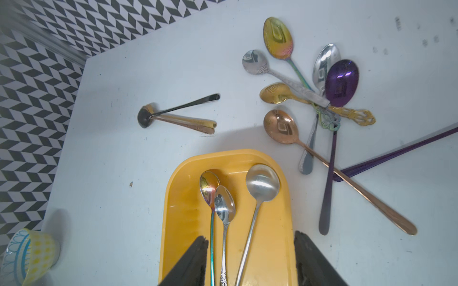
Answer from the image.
The side-to-side move that centers the gripper on the iridescent spoon at x=209, y=184 is 47 millimetres left.
Measured against the claw, the small silver spoon at x=224, y=205 lies left.
To bring the tool in line with the round-bowled silver spoon at x=262, y=182, nudge it right.
